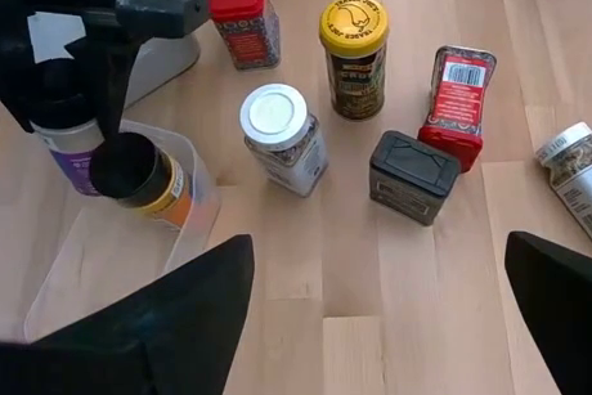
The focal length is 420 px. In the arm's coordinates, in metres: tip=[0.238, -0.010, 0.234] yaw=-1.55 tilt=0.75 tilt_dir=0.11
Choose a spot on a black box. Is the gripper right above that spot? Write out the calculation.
Black box: pixel (411, 175)
Going straight down, the gripper lands at: (375, 319)
Gap right in the image ≈ 0.027 m
Gap up in the image ≈ 0.086 m
Image right, in the arm's axes = (cos(yaw), sin(yaw)) = (cos(-1.55), sin(-1.55)) = (0.021, -1.000)
Image up, in the arm's axes = (-sin(yaw), cos(yaw)) = (1.000, 0.021)
Move = gap right * image right + gap up * image up = 0.027 * (0.021, -1.000) + 0.086 * (1.000, 0.021) = (0.087, -0.025) m
New position = tip + move = (0.238, -0.010) + (0.087, -0.025) = (0.325, -0.035) m
Distance to move = sqrt(0.087^2 + (-0.025)^2) = 0.091 m
Lined up (within 0.02 m)? 0.091 >= 0.02, so no
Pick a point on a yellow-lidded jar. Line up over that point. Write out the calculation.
Yellow-lidded jar: pixel (353, 54)
Going straight down, the gripper lands at: (375, 319)
Gap right in the image ≈ -0.010 m
Gap up in the image ≈ 0.169 m
Image right, in the arm's axes = (cos(yaw), sin(yaw)) = (cos(-1.55), sin(-1.55)) = (0.021, -1.000)
Image up, in the arm's axes = (-sin(yaw), cos(yaw)) = (1.000, 0.021)
Move = gap right * image right + gap up * image up = -0.010 * (0.021, -1.000) + 0.169 * (1.000, 0.021) = (0.169, 0.014) m
New position = tip + move = (0.238, -0.010) + (0.169, 0.014) = (0.407, 0.004) m
Distance to move = sqrt(0.169^2 + 0.014^2) = 0.170 m
Lined up before moving (within 0.02 m)? 0.170 >= 0.02, so no
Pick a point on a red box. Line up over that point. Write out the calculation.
Red box: pixel (458, 106)
Going straight down, the gripper lands at: (375, 319)
Gap right in the image ≈ 0.066 m
Gap up in the image ≈ 0.147 m
Image right, in the arm's axes = (cos(yaw), sin(yaw)) = (cos(-1.55), sin(-1.55)) = (0.021, -1.000)
Image up, in the arm's axes = (-sin(yaw), cos(yaw)) = (1.000, 0.021)
Move = gap right * image right + gap up * image up = 0.066 * (0.021, -1.000) + 0.147 * (1.000, 0.021) = (0.148, -0.063) m
New position = tip + move = (0.238, -0.010) + (0.148, -0.063) = (0.386, -0.073) m
Distance to move = sqrt(0.148^2 + (-0.063)^2) = 0.161 m
Lined up before moving (within 0.02 m)? 0.161 >= 0.02, so no
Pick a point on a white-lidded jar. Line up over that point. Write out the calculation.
White-lidded jar: pixel (278, 138)
Going straight down, the gripper lands at: (375, 319)
Gap right in the image ≈ -0.059 m
Gap up in the image ≈ 0.103 m
Image right, in the arm's axes = (cos(yaw), sin(yaw)) = (cos(-1.55), sin(-1.55)) = (0.021, -1.000)
Image up, in the arm's axes = (-sin(yaw), cos(yaw)) = (1.000, 0.021)
Move = gap right * image right + gap up * image up = -0.059 * (0.021, -1.000) + 0.103 * (1.000, 0.021) = (0.102, 0.061) m
New position = tip + move = (0.238, -0.010) + (0.102, 0.061) = (0.340, 0.051) m
Distance to move = sqrt(0.102^2 + 0.061^2) = 0.119 m
Lined up before moving (within 0.02 m)? 0.119 >= 0.02, so no
